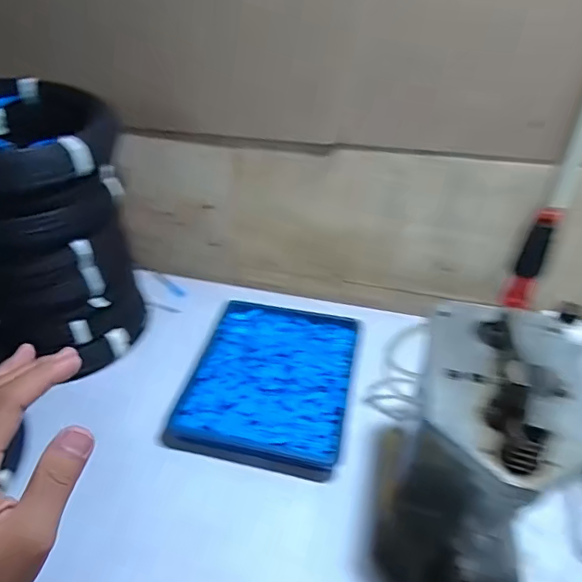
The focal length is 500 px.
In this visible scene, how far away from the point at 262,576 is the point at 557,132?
2.401ft

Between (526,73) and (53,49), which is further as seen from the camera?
(53,49)

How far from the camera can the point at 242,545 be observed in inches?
20.93

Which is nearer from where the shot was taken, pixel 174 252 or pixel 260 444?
pixel 260 444

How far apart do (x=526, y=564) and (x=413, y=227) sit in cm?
62.5

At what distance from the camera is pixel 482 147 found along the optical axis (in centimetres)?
82.2

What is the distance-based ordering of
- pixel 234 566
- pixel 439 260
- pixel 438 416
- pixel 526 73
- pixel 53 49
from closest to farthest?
pixel 438 416
pixel 234 566
pixel 526 73
pixel 439 260
pixel 53 49

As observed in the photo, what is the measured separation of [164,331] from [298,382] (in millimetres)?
251

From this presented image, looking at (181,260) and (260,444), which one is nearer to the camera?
(260,444)

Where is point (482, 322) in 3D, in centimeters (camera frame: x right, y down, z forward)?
(18.9, 3.7, 53.3)

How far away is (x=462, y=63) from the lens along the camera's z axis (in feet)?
2.495

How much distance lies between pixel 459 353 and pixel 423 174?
1.562 feet

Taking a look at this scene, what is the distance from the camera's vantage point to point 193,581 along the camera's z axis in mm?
487

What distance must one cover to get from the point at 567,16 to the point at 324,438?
602 mm

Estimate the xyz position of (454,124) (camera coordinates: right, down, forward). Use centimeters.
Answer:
(22.8, -22.9, 80.8)

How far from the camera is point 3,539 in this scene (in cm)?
21.1

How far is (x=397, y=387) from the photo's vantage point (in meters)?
0.741

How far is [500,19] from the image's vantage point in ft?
2.366

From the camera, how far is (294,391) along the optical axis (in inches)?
28.74

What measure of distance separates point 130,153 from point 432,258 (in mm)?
601

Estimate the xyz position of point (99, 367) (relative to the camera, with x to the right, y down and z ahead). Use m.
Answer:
(-0.306, 0.123, 0.755)

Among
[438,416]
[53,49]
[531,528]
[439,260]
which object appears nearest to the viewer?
[438,416]

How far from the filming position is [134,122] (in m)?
0.928
